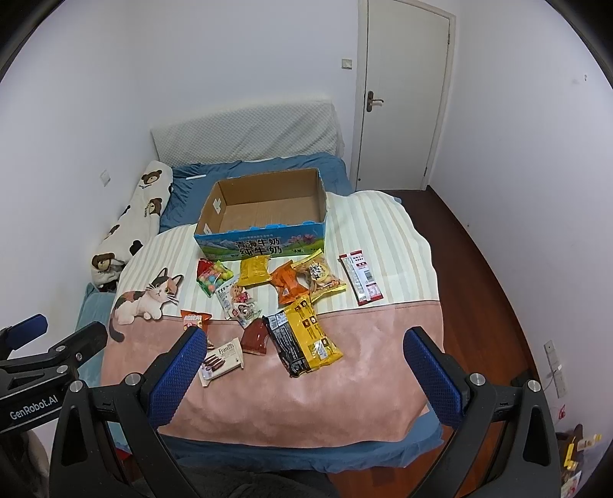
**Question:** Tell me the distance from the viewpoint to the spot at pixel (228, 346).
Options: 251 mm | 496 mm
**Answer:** 496 mm

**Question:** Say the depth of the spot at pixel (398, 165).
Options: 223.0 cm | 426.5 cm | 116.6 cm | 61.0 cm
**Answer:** 223.0 cm

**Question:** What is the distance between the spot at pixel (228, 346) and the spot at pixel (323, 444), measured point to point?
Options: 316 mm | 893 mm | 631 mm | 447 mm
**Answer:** 316 mm

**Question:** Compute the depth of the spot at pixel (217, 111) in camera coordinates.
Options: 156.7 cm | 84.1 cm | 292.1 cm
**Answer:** 156.7 cm

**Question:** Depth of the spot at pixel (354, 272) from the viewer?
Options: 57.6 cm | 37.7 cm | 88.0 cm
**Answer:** 57.6 cm

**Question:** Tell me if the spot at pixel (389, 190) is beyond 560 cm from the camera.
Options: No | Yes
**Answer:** No

